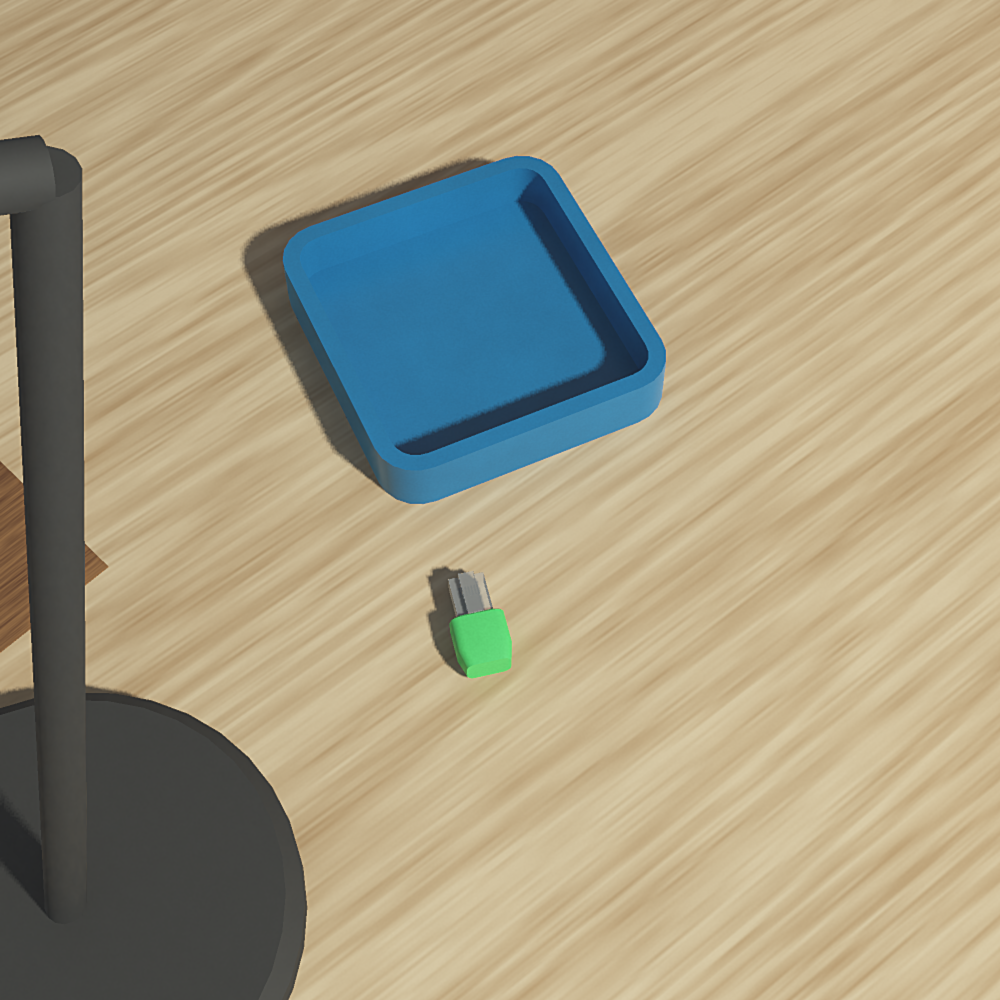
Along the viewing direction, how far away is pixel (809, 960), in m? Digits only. 0.55
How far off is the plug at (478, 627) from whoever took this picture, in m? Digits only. 0.59
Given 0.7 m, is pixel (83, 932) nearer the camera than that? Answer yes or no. Yes.
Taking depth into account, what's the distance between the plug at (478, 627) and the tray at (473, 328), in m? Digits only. 0.12
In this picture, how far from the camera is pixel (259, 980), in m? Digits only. 0.53
